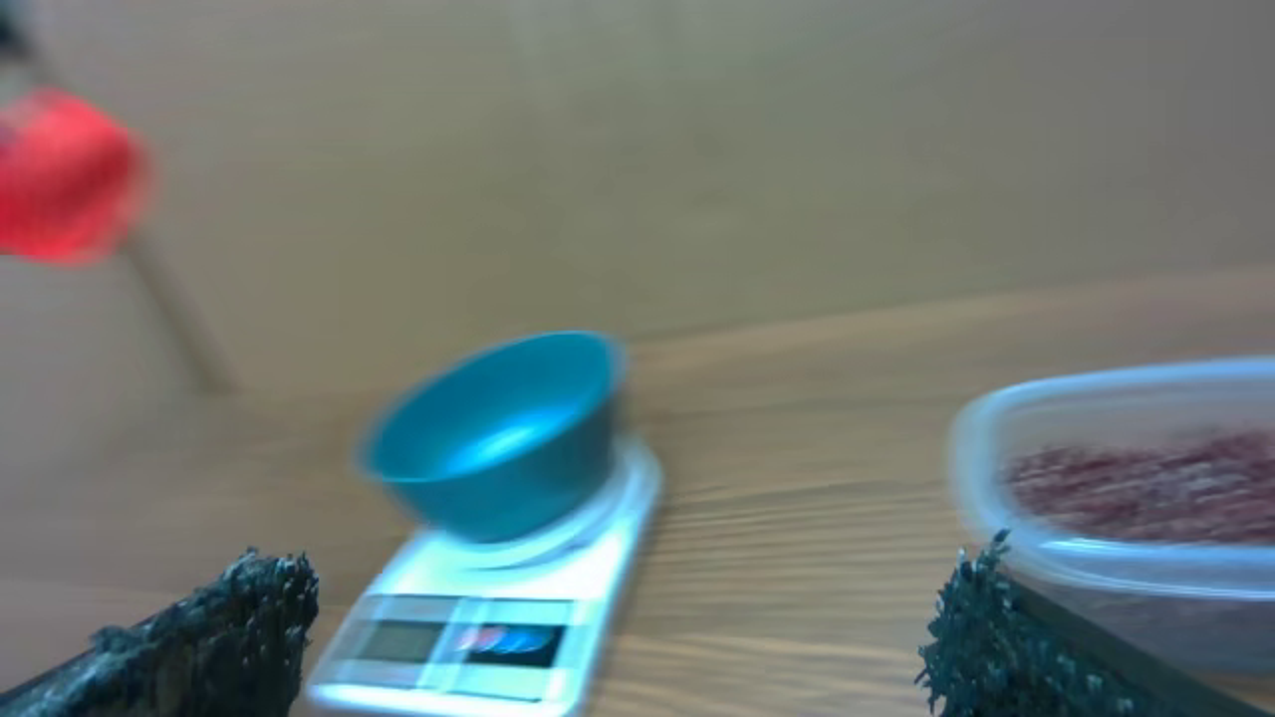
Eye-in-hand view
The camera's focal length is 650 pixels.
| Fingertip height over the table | 191 mm. |
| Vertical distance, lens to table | 258 mm. |
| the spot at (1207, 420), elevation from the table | 51 mm. |
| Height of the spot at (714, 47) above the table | 253 mm. |
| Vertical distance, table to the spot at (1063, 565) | 65 mm. |
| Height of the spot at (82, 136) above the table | 300 mm. |
